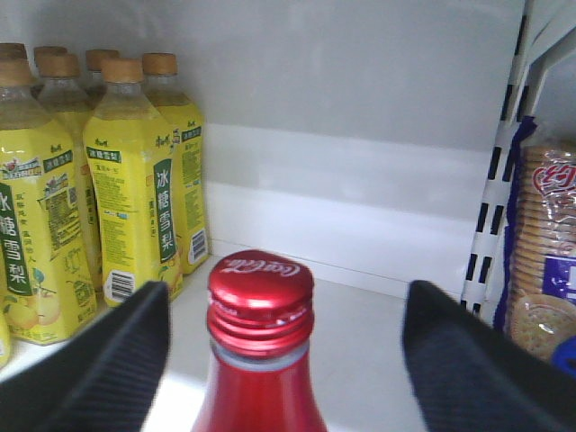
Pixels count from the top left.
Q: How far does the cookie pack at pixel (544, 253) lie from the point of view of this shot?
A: 30.5 centimeters
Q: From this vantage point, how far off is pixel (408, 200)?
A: 41.1 centimeters
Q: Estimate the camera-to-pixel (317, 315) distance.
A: 41.4 centimeters
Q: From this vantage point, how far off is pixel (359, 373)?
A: 34.6 centimeters
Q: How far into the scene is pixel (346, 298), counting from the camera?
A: 44.3 centimeters
